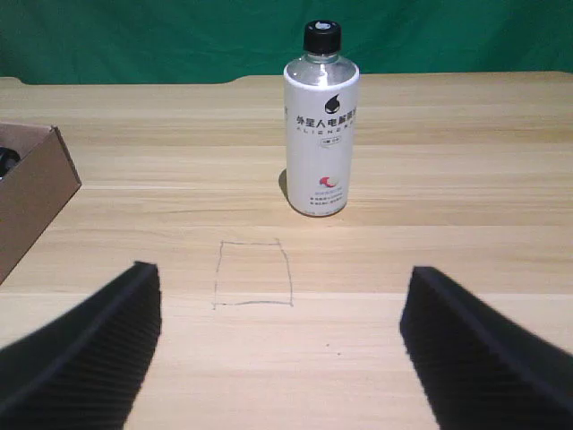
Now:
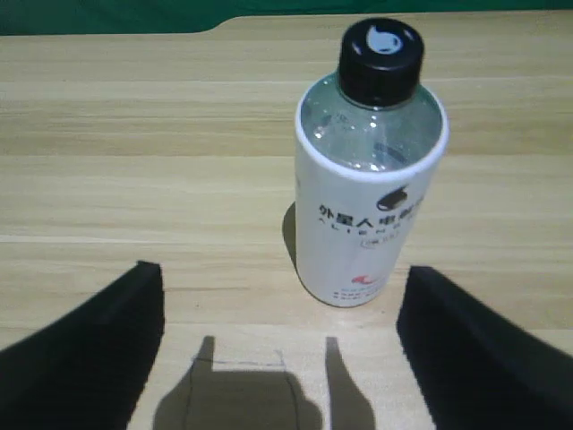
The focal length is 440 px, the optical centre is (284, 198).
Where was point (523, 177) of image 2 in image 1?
[434, 154]
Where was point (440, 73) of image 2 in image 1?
[383, 103]
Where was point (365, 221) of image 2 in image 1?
[320, 122]
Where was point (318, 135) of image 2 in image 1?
[295, 74]
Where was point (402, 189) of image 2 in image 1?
[336, 97]
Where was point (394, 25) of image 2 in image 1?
[328, 21]
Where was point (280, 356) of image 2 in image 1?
[277, 240]
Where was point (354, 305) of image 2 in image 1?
[324, 213]
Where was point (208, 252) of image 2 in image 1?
[230, 193]
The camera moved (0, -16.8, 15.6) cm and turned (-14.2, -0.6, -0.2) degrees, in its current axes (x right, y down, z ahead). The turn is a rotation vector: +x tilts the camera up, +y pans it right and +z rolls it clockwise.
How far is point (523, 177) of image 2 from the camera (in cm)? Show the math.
Match in image 1: (434, 154)
Lens distortion: small
With the camera's turn undone = (434, 154) rotated by (14.2, 0.6, 0.2) degrees = (448, 39)
Shift in y = 39 - 177 = -138 px
Pixels from centre = 39 - 198 = -159 px
Depth = (focal length × move down - pixels from centre × move ahead) / shift = (440 × (-16.8) - (-159) × 15.6) / (-138) = (-7392 - (-2480.4)) / (-138) = -4911.6 / (-138) = 35.6 cm
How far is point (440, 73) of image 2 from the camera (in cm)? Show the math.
Match in image 1: (383, 103)
Lens distortion: small
With the camera's turn undone = (383, 103) rotated by (14.2, 0.6, 0.2) degrees = (398, -20)
Shift in y = -20 - 73 = -93 px
Pixels from centre = -20 - 198 = -218 px
Depth = (focal length × move down - pixels from centre × move ahead) / shift = (440 × (-16.8) - (-218) × 15.6) / (-93) = (-7392 - (-3400.8)) / (-93) = -3991.2 / (-93) = 42.9 cm
